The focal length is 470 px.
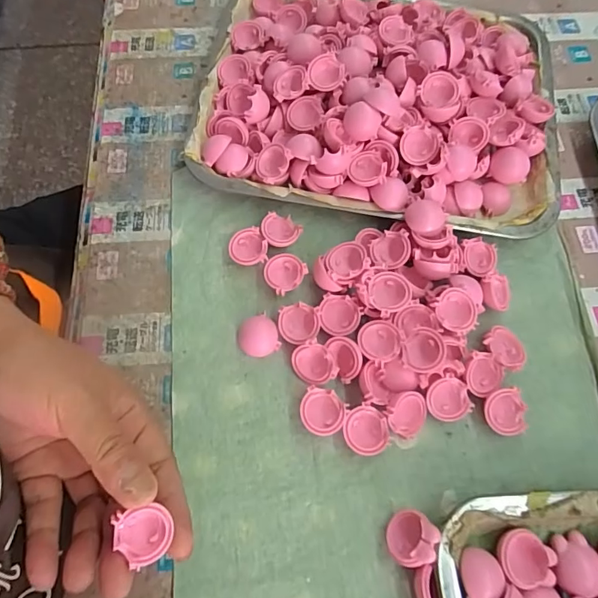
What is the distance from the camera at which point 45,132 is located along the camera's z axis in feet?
4.092

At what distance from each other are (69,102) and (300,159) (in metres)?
1.260

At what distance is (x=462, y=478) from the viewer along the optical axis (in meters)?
0.331

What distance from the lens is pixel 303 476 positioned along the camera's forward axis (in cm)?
32.3

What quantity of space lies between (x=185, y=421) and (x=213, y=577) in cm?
9.1

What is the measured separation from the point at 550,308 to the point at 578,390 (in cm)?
5.9

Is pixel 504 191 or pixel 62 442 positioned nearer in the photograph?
pixel 62 442

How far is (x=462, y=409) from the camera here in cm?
33.2

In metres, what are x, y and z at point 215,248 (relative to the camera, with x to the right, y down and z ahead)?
(-0.067, -0.041, 0.365)

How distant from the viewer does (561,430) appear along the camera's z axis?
0.343m

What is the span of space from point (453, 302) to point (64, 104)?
137.3 cm

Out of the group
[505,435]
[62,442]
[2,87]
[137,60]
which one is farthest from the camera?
[2,87]

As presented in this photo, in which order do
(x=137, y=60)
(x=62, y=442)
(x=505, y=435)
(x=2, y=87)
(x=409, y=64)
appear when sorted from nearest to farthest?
(x=62, y=442), (x=505, y=435), (x=409, y=64), (x=137, y=60), (x=2, y=87)

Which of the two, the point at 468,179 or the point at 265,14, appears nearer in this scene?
the point at 468,179

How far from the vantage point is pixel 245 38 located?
40.8 centimetres

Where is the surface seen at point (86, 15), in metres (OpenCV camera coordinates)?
(-0.687, -0.912, 1.373)

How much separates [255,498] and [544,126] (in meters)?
0.365

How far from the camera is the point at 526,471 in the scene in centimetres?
33.3

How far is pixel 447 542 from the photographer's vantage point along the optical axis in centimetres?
29.7

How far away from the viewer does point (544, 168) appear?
1.245 feet

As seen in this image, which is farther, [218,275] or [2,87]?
[2,87]

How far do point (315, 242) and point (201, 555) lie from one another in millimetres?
225

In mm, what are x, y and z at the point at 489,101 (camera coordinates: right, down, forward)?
(157, -164, 378)
